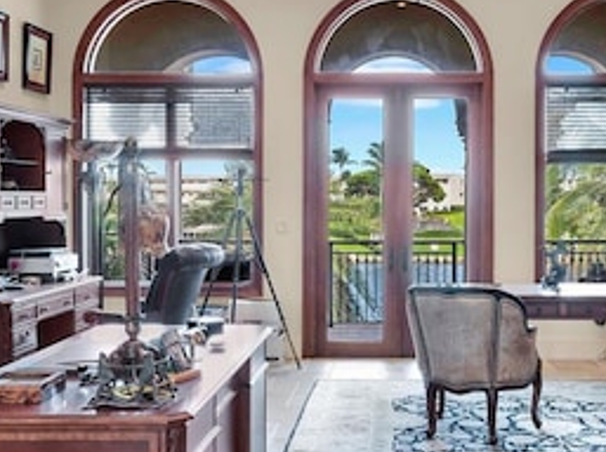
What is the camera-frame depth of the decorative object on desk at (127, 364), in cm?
265.4
